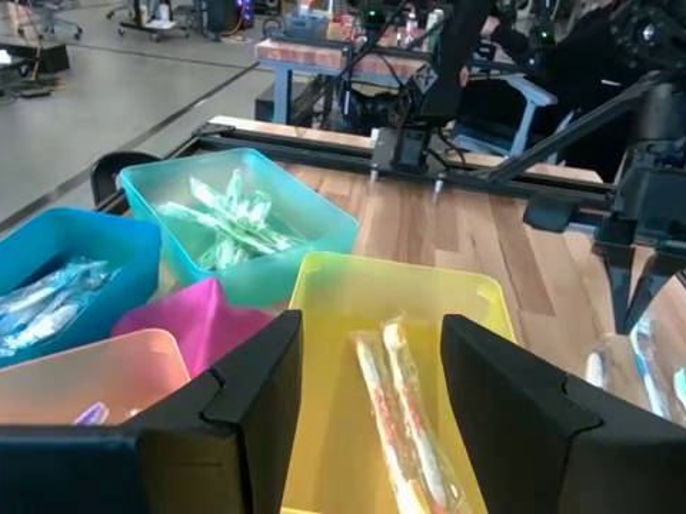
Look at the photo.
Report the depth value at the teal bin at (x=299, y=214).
58 cm

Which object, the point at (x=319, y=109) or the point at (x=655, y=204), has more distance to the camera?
the point at (x=319, y=109)

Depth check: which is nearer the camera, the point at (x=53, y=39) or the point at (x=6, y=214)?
the point at (x=6, y=214)

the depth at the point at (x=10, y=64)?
358 cm

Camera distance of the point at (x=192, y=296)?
39 cm

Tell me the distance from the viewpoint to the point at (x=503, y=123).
213 cm

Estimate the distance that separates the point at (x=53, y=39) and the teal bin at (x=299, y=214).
533 cm

